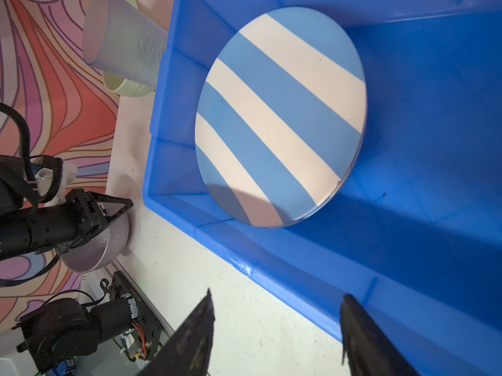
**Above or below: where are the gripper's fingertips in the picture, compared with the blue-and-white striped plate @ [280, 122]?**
below

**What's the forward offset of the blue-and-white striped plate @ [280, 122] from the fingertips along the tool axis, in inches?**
6.1

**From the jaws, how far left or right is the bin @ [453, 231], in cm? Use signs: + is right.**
14.1

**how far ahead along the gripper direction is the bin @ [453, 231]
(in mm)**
72

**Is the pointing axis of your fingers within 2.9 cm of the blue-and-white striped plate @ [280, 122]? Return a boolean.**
false

